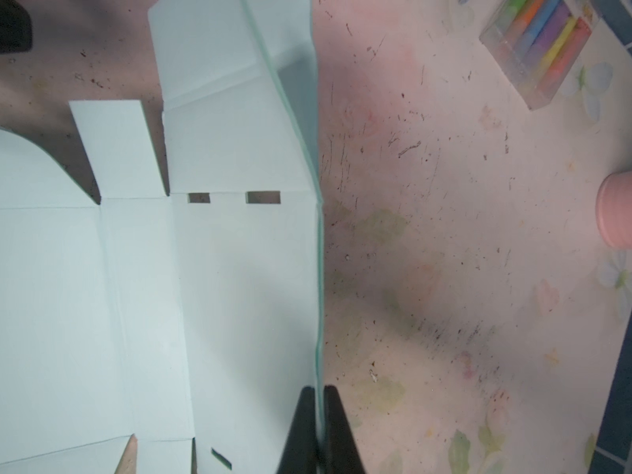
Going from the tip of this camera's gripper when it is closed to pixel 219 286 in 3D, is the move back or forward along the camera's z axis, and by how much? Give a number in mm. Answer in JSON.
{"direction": "forward", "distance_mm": 37}

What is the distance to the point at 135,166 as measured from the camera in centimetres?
14.4

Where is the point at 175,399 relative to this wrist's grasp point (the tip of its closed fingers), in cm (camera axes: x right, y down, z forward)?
(-8.4, 3.8, 6.5)

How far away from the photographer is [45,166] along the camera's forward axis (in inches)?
5.96

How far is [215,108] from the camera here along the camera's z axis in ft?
0.367

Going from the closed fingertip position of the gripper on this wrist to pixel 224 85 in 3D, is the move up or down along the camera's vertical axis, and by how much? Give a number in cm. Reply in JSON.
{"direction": "up", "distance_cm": 10.9}

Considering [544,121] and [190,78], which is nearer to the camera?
[190,78]

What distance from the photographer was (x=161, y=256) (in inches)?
5.99

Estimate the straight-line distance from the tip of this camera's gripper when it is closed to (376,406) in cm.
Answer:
17.0

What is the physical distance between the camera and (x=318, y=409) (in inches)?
3.16

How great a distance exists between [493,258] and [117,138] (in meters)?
0.327

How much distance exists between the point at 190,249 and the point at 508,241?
0.309 meters

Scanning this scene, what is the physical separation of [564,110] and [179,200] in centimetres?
42.6

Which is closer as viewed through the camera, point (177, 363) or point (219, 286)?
point (219, 286)

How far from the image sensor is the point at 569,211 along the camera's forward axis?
0.320 metres

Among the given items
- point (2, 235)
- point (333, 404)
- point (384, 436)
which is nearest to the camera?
point (333, 404)

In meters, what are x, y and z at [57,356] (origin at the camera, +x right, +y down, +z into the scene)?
(-0.144, 0.062, 0.146)

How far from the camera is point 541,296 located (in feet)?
0.983

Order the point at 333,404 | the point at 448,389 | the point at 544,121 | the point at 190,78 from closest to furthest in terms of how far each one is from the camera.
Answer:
the point at 333,404, the point at 190,78, the point at 448,389, the point at 544,121

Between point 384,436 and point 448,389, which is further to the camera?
point 448,389

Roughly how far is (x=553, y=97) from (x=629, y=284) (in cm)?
26.5

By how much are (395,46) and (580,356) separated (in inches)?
15.44

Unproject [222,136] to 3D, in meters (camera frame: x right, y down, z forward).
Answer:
(-0.039, -0.038, 0.112)

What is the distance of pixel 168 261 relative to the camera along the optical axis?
5.99 inches

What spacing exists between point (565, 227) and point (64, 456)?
0.486 meters

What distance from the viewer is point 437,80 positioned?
0.266 meters

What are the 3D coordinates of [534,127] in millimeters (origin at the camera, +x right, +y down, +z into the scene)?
(246, -115, 306)
